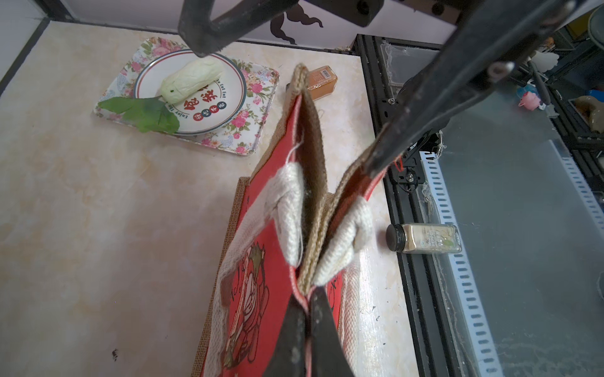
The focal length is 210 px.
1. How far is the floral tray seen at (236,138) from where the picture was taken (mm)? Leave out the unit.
403
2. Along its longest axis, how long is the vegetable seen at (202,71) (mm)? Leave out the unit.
123
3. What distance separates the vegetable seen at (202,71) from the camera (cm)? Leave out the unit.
39.6
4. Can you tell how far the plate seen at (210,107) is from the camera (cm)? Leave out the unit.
41.3
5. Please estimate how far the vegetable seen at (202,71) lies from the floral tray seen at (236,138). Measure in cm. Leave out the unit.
13.1
